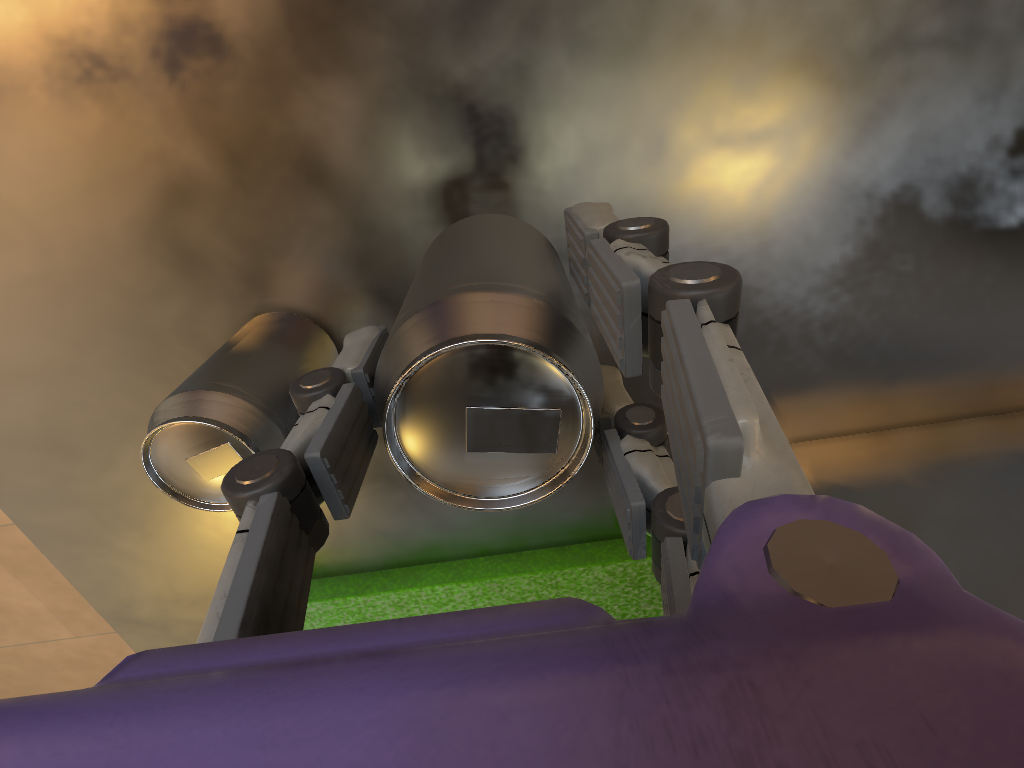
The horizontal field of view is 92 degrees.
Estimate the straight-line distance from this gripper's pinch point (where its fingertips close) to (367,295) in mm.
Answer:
188

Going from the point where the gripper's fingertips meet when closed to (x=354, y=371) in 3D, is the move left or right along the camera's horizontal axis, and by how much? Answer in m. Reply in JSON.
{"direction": "left", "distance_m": 0.035}

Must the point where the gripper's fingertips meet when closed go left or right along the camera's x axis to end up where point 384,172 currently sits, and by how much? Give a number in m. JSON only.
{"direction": "left", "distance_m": 0.062}

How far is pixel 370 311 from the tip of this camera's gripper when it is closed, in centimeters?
19.0

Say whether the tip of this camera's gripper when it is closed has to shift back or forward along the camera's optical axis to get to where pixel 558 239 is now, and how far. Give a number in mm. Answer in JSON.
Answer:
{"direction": "forward", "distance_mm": 148}

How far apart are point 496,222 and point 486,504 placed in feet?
0.35

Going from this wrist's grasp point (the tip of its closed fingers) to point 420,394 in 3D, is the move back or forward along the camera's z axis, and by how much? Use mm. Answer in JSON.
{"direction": "back", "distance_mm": 26}

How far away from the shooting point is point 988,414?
37.1cm

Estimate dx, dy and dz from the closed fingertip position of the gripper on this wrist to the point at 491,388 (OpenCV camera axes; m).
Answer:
(0.004, 0.006, -0.027)

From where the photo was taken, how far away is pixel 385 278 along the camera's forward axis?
11.92 inches

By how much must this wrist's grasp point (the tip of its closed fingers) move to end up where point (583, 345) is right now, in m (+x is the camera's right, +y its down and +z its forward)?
(0.027, -0.004, -0.021)

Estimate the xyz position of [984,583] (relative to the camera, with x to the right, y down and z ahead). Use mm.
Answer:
(252, 106, 263)

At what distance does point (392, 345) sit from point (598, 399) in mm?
55

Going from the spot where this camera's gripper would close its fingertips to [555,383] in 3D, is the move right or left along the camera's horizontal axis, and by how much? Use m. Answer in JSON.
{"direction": "right", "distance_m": 0.019}

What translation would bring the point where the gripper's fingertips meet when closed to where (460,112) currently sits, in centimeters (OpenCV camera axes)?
(-1.8, -13.7, 11.2)

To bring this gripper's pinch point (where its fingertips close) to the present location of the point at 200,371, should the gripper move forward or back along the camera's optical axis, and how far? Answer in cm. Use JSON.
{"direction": "forward", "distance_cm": 9.2}

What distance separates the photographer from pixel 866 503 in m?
0.32

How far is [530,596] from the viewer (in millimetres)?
423

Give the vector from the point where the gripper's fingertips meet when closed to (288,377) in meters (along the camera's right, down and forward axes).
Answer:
(-0.107, 0.002, 0.108)

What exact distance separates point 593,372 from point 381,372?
55mm
